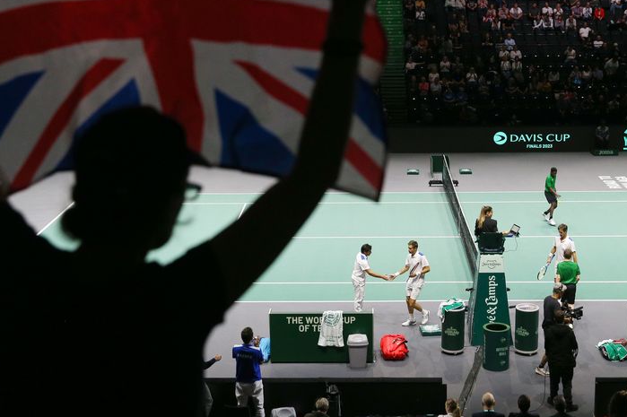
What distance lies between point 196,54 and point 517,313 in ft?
51.2

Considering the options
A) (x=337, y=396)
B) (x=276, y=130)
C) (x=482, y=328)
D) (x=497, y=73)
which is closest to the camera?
(x=276, y=130)

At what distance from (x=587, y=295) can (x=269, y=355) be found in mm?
7378

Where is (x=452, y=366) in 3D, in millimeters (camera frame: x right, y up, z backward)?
(2489, -2824, -16988)

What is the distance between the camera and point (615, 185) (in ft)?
98.4

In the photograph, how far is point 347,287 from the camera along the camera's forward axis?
2101 centimetres

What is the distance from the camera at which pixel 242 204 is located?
90.3 ft

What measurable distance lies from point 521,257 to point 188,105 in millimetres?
21189

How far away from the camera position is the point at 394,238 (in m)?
24.5

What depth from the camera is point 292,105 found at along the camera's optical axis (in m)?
2.46

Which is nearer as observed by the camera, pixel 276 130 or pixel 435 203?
pixel 276 130

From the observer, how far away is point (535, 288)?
20843 mm

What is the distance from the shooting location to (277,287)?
21.2 meters

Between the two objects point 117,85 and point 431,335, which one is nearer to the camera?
point 117,85

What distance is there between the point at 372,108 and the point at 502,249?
51.1 feet

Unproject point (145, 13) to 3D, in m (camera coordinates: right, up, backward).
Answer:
(-0.44, 0.51, -2.50)

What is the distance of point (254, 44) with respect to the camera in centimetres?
254

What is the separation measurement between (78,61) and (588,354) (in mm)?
16220

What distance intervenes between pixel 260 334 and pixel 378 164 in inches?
642

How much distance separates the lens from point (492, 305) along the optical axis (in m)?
17.5

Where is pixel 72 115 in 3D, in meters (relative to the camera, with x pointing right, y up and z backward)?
(-0.62, 0.24, -2.46)

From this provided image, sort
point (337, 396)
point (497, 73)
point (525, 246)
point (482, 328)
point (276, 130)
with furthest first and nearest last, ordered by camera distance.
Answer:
point (497, 73) → point (525, 246) → point (482, 328) → point (337, 396) → point (276, 130)

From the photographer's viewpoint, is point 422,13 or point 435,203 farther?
point 422,13
